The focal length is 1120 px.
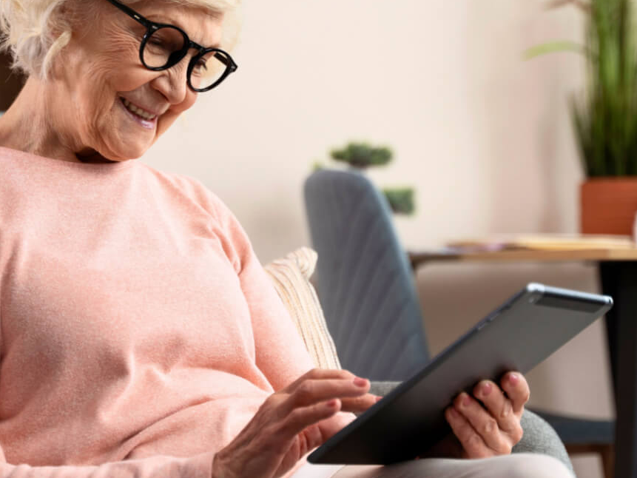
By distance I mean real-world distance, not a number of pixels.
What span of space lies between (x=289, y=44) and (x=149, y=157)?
43 cm

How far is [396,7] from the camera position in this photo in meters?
2.74

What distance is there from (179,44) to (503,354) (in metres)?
0.50

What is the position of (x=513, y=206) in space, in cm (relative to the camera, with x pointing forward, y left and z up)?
(280, -48, 8)

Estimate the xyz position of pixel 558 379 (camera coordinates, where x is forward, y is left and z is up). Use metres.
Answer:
(2.83, -0.60, -0.35)

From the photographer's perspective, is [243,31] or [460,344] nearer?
[460,344]

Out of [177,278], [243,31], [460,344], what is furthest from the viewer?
[243,31]

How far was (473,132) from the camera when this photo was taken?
2.78 metres

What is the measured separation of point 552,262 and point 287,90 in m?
0.77

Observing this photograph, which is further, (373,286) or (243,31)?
(243,31)

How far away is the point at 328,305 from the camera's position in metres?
2.32

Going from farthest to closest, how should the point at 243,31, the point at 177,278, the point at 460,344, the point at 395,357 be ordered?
the point at 243,31 → the point at 395,357 → the point at 177,278 → the point at 460,344

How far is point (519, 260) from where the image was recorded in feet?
7.44

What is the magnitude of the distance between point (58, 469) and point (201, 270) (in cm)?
32

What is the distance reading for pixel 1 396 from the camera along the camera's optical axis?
1.07m

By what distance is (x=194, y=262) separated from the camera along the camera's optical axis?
4.08 ft

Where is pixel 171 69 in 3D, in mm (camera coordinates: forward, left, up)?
(1250, 165, 190)

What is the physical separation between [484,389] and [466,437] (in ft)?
0.22

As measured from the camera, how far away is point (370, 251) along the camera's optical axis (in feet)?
7.13

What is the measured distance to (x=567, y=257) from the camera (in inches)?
86.4

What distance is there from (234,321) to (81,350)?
0.68 feet

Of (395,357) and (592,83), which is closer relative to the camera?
(395,357)

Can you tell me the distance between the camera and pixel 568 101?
2834mm
